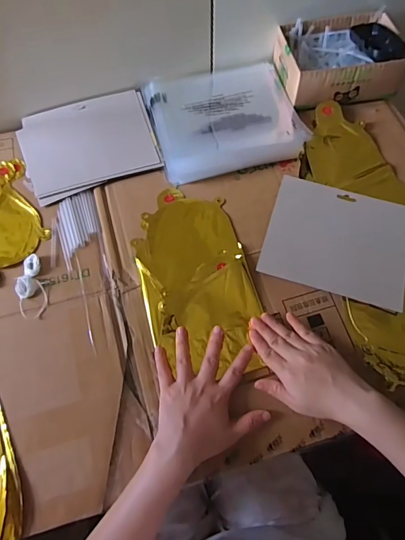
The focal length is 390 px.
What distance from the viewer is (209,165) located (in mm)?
597

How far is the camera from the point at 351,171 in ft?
1.933

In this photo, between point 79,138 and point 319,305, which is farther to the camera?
point 79,138

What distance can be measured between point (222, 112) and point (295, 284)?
1.016 ft

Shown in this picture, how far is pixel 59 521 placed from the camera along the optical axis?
42.5cm

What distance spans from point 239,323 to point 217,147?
27.8 centimetres

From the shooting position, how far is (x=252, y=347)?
0.490 meters

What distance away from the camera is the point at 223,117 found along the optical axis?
0.619 metres

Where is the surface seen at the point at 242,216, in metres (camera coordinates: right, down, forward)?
(0.058, -0.080, 0.566)

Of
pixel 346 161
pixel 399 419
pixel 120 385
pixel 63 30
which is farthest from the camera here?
pixel 63 30

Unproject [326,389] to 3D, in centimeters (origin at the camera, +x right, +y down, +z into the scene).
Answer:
(13.9, 13.4, 43.4)

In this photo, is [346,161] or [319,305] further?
[346,161]

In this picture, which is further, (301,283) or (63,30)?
(63,30)

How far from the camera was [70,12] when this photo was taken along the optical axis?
807 millimetres

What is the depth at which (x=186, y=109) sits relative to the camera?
626 mm

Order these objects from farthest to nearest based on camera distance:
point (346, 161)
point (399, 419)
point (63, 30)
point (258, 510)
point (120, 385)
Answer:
point (63, 30) → point (346, 161) → point (258, 510) → point (120, 385) → point (399, 419)

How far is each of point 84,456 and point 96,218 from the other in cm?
31.6

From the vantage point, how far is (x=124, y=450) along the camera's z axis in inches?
17.96

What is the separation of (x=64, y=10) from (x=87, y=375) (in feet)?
2.501

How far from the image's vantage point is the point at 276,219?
0.559 metres

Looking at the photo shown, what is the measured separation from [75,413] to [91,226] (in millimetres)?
257

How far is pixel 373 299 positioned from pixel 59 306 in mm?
420

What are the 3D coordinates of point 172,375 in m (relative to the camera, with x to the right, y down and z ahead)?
(-0.038, 0.132, 0.482)
